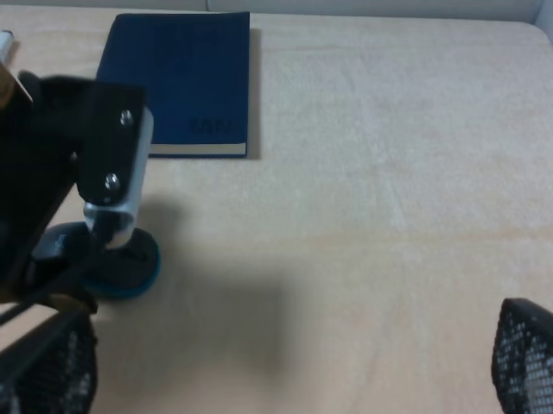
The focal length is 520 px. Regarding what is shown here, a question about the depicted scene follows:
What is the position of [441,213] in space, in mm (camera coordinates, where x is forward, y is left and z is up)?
(459, -146, -3)

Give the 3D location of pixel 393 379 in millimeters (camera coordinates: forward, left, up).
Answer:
(366, -83, -119)

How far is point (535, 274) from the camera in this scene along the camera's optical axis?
16.57 inches

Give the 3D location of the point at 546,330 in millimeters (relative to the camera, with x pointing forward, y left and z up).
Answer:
(101, -52, -23)

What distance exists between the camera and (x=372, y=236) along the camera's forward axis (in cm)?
44.1

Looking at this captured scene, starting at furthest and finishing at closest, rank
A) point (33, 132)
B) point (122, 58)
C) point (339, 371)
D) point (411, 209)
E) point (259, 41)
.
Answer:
point (259, 41), point (122, 58), point (411, 209), point (339, 371), point (33, 132)

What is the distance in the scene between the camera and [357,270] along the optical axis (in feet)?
1.379

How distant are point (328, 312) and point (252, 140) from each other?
196 mm

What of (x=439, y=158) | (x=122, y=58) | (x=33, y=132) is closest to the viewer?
(x=33, y=132)

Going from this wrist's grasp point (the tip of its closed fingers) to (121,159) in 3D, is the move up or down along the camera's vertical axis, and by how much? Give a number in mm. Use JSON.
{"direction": "up", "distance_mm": 54}

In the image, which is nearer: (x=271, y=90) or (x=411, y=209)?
(x=411, y=209)

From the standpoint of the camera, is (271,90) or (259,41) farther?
(259,41)

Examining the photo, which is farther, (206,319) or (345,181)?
(345,181)

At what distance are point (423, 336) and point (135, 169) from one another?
0.251 meters

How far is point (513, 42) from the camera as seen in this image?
0.621 meters

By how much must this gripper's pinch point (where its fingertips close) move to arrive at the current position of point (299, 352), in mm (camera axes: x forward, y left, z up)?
(257, -13, -72)

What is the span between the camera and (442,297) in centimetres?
40.7

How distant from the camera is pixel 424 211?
460 mm

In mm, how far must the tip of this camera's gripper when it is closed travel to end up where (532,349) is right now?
49

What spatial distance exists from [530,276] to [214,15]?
432 millimetres

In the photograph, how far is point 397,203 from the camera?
46.5cm

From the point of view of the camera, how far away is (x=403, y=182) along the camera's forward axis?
18.92 inches

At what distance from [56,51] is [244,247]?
336mm

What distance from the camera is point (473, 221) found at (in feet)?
1.489

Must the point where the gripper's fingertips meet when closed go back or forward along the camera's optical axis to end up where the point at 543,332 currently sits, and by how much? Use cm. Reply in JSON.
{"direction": "back", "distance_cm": 1.9}

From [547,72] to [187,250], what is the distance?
1.478 ft

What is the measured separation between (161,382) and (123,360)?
1.28 inches
